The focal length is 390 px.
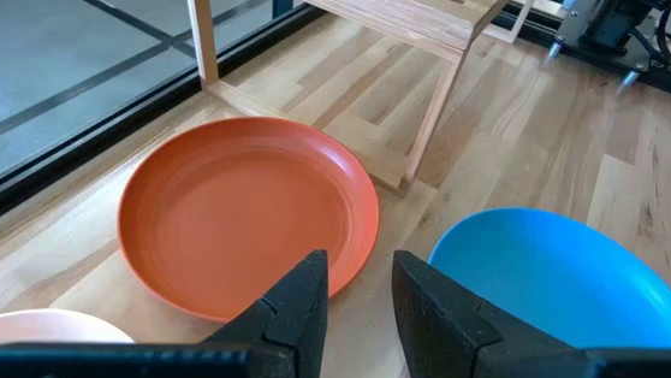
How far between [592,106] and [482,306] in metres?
0.543

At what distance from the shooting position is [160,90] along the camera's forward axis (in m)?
0.396

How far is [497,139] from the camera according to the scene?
0.438m

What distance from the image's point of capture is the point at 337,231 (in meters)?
0.323

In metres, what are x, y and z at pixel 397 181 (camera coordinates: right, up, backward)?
(0.058, 0.007, -0.368)

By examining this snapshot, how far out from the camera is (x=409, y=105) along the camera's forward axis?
1.510ft

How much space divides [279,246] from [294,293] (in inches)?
9.38

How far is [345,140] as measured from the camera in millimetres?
407

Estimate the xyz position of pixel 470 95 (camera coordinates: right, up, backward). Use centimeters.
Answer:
(16.8, 11.5, -48.8)

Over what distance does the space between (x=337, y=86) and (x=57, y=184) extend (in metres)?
0.303

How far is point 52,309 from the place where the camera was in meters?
0.238

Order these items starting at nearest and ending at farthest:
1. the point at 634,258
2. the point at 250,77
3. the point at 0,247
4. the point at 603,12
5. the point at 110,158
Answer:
1. the point at 0,247
2. the point at 634,258
3. the point at 110,158
4. the point at 250,77
5. the point at 603,12

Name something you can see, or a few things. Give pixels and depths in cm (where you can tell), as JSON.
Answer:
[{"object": "cream plate", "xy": [27, 335]}, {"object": "blue plate", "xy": [544, 283], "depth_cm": 31.3}, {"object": "red-orange plate", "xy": [244, 216], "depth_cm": 32.5}]

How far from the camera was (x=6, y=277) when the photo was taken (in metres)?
0.268

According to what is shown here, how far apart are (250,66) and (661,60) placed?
56.9cm

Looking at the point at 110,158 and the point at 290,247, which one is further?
the point at 110,158

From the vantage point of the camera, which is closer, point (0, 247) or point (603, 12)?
point (0, 247)

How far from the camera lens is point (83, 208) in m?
0.314
